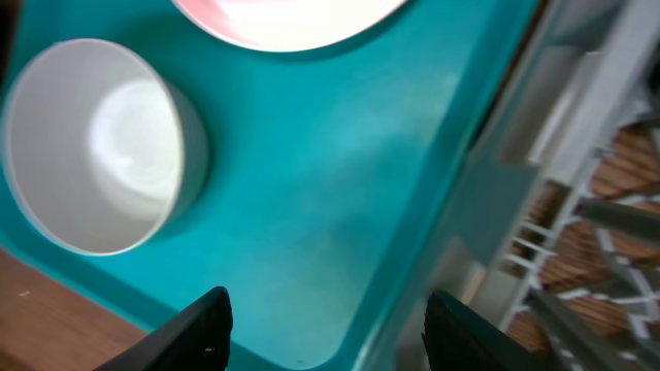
Which side edge, left or right, would the white bowl at (106, 154) leave the frame through if it took the longest horizontal path out? -> Right
Does dragging the white bowl at (106, 154) rightward take it away from the middle of the image? -> No
